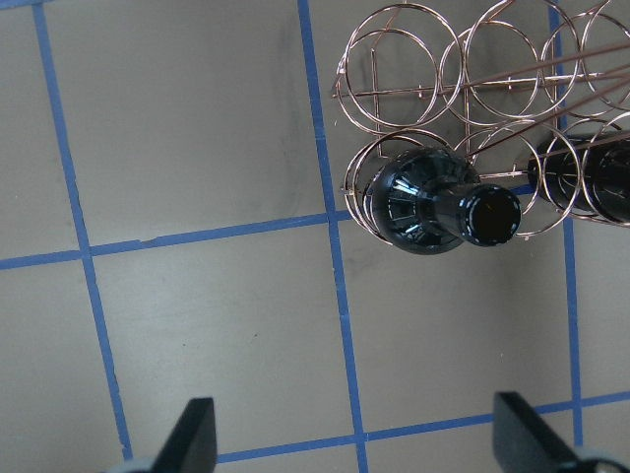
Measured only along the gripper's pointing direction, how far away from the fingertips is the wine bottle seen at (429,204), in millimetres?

104

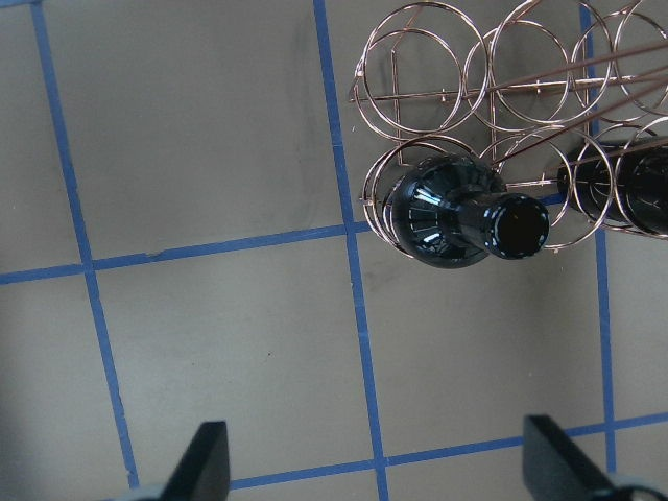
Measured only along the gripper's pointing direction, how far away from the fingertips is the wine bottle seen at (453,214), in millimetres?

104

